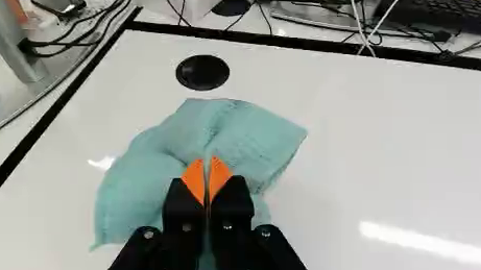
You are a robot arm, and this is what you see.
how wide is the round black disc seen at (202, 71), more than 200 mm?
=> No.
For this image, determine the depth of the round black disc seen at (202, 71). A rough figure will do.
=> About 40 cm.
